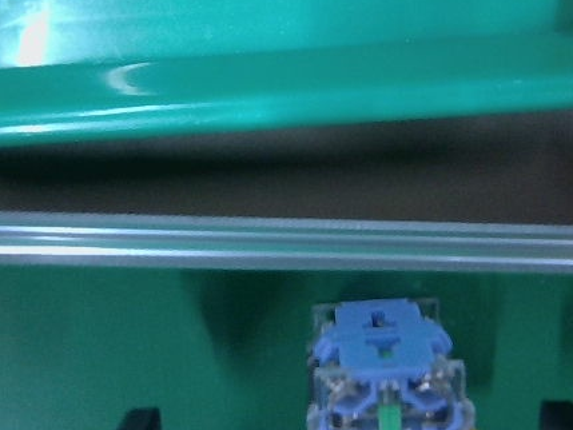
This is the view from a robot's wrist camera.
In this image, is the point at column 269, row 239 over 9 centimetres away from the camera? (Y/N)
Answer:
Y
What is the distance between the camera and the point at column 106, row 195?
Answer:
I'd estimate 22.5 centimetres.
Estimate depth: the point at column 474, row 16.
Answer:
Somewhere near 19.7 centimetres.
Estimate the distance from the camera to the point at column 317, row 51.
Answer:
About 20.2 centimetres.
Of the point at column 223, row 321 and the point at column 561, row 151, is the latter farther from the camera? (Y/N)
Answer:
Y
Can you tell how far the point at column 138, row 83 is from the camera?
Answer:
Close to 19.7 centimetres.
